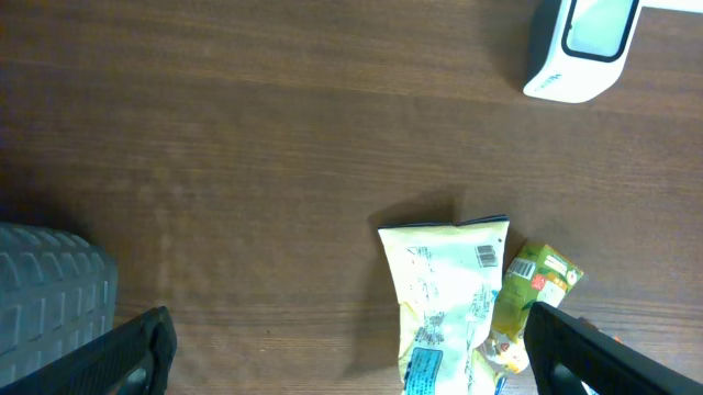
How far to the side of the end effector does the grey ribbed block lie?
From here, 8.9 inches left.

